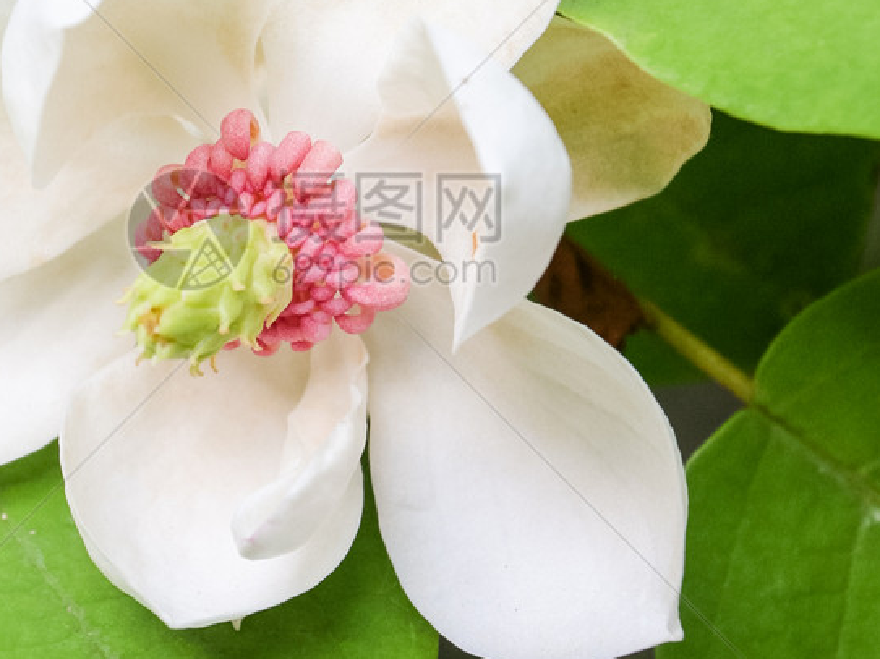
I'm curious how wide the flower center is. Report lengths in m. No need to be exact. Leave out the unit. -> 0.02
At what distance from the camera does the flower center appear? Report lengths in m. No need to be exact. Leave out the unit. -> 0.18
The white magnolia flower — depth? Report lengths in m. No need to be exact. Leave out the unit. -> 0.18
